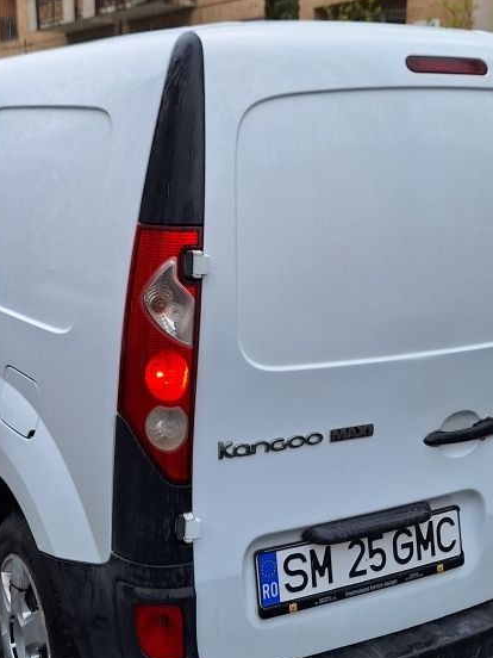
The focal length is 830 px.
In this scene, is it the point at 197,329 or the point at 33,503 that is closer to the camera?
the point at 197,329

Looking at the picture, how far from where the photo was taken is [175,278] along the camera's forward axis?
171cm

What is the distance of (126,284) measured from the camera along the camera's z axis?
174 cm

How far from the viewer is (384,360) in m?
1.96

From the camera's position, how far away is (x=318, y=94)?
1.81 metres

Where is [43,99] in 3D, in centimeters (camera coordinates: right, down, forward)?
(-55, -62, 218)

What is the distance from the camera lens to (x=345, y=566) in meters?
1.98

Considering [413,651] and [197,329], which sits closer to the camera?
[197,329]

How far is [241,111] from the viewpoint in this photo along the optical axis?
5.67 feet

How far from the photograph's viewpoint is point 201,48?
1709 millimetres

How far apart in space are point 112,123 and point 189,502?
86 centimetres

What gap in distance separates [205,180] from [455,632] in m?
1.28

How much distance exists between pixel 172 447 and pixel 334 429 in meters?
0.38

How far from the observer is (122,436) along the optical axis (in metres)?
1.77

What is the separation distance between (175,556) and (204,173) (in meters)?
0.81

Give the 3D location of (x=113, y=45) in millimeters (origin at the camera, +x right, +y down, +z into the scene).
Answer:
(-320, -683, 1950)

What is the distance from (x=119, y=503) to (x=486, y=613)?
104 centimetres

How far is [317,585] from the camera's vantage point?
194cm

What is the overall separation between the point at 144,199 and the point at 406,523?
100 centimetres

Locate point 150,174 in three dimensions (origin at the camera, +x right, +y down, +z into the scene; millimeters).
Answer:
(-201, -322, 1708)
